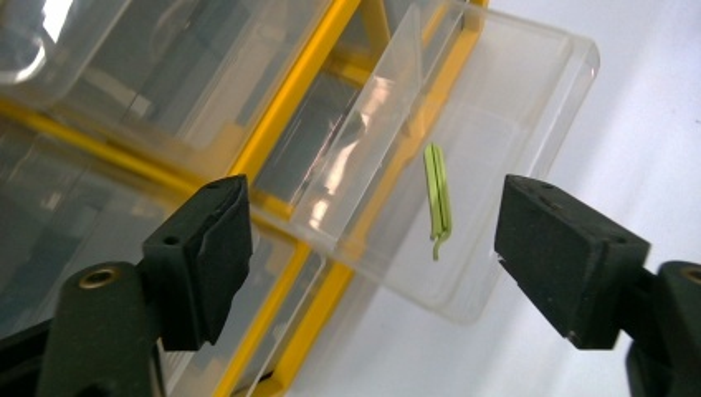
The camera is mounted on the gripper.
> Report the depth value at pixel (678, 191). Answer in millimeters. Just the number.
286
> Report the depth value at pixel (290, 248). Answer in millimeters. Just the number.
217
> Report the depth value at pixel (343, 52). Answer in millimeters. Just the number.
241
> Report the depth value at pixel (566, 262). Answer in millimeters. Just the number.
77
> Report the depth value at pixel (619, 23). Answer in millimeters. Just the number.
331
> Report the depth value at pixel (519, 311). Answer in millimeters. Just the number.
291
